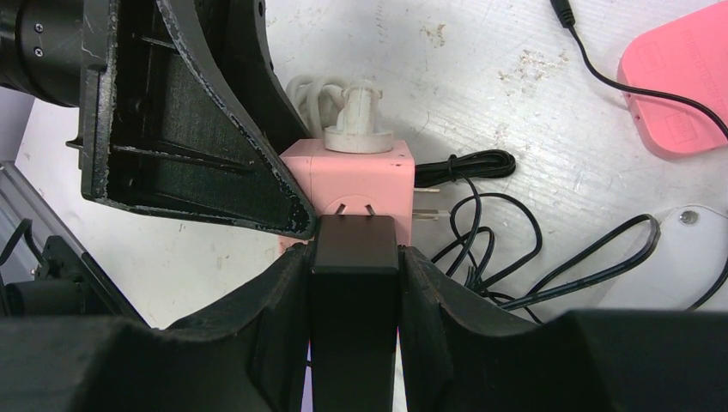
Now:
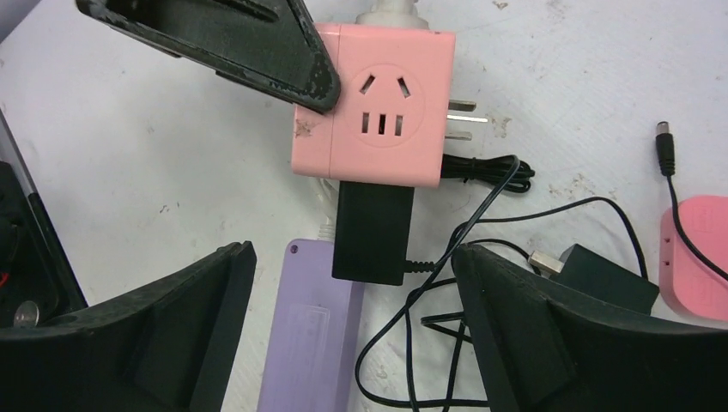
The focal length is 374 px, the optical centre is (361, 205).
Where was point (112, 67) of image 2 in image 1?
hidden
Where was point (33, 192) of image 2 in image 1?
[84, 252]
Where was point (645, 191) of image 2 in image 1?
[594, 40]
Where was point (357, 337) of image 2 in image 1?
hidden
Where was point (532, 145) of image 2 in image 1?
[471, 41]
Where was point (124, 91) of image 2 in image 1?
hidden
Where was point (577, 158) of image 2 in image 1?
[517, 35]
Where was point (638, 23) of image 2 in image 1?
out of view
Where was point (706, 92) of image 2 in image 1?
out of view
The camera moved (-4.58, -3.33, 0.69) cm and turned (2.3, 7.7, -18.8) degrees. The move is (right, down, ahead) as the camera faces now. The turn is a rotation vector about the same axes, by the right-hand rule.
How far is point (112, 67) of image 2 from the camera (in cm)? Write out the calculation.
Match in image 1: hidden, so can't triangulate
Estimated depth ≈ 39.0 cm
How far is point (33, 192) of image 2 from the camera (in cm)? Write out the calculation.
Match in image 1: (84, 252)
Lens distortion: small
Without the rotation = (84, 252) rotated by (-2.3, -7.7, 18.8) degrees = (-6, 161)
Disparity in x = -6 − 33 = -39 px
Pixels from centre = -6 − 361 = -367 px
Depth = (focal length × move right − pixels from centre × move ahead) ÷ disparity = (374 × (-4.58) − (-367) × 0.69) ÷ (-39) = (-1712.92 − (-253.23)) ÷ (-39) = -1459.69 ÷ (-39) = 37.4 cm
